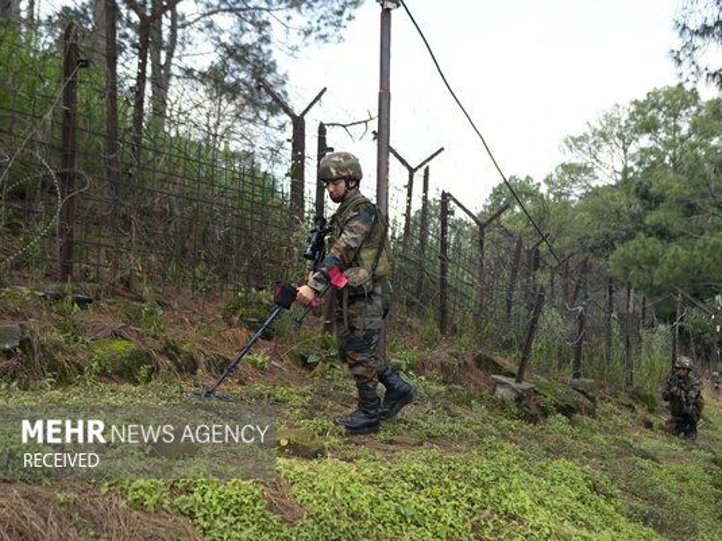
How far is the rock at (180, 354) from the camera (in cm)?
506.6
